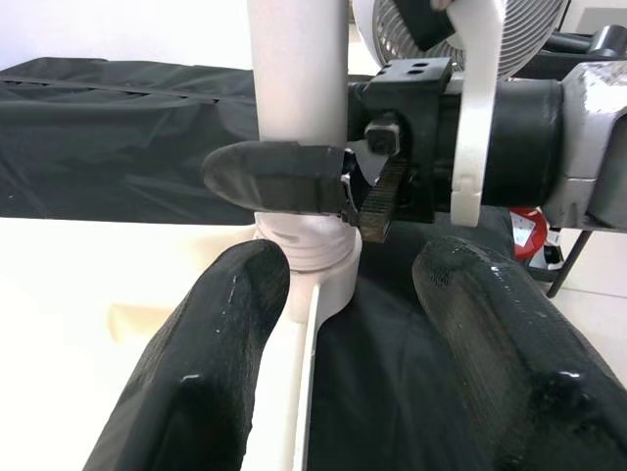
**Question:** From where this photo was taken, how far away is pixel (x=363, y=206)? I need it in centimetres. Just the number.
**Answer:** 13.7

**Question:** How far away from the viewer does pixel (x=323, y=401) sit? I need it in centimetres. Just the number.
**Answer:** 17.7

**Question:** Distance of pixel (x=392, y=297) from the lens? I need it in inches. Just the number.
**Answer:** 8.9

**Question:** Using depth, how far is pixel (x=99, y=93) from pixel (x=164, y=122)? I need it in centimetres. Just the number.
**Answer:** 13.9

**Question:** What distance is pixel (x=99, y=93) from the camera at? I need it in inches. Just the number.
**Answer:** 18.2

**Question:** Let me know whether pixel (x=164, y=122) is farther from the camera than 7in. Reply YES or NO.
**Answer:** YES

